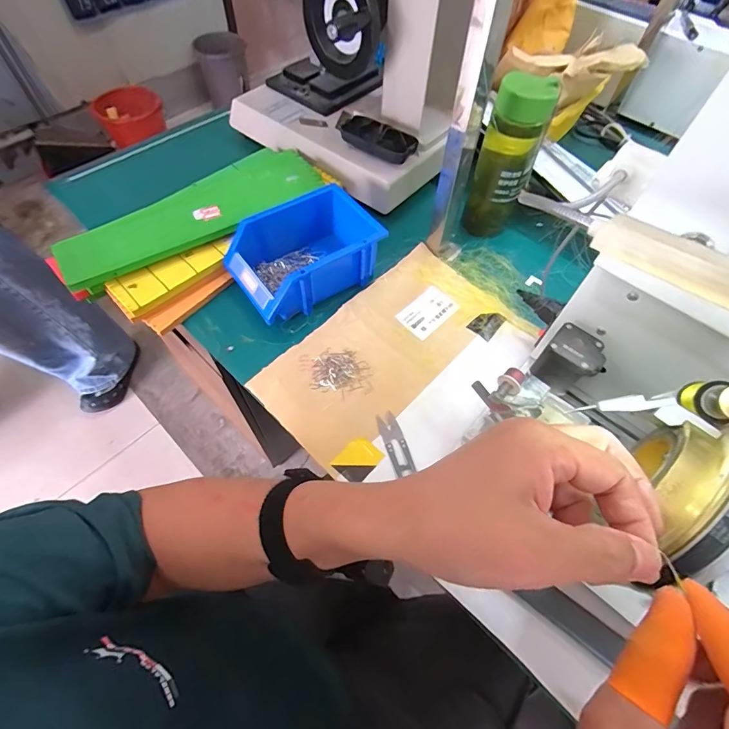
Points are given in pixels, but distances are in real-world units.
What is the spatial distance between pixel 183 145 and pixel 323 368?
603mm

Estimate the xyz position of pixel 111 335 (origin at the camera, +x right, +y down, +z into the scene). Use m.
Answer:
(-0.748, -0.087, 1.187)

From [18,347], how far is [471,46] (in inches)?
46.49

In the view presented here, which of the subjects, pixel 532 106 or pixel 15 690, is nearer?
pixel 15 690

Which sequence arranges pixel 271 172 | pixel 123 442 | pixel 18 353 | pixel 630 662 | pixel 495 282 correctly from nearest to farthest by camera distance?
pixel 630 662, pixel 495 282, pixel 271 172, pixel 18 353, pixel 123 442

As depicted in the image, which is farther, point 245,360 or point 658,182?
point 245,360

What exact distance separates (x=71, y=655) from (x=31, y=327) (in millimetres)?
1044

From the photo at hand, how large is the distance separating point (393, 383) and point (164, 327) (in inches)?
11.71

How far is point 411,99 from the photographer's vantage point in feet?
1.903

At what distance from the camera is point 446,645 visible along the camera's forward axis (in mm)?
521

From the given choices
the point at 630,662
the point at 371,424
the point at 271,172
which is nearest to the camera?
the point at 630,662

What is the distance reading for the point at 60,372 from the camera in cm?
118.0

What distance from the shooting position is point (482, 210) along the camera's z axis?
0.596m

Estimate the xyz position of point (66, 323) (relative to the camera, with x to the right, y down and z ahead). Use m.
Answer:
(-0.775, -0.106, 1.044)

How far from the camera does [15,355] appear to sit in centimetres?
96.9

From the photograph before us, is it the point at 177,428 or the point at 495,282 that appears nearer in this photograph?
the point at 495,282

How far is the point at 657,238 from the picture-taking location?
17.4 cm

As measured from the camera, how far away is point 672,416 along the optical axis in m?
0.265

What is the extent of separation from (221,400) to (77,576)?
1.097m

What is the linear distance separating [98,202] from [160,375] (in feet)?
2.182

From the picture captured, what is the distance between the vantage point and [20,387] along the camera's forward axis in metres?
1.517

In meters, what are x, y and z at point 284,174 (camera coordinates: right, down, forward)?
(-0.117, -0.279, 0.591)

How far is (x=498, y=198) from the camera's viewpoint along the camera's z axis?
0.560 metres
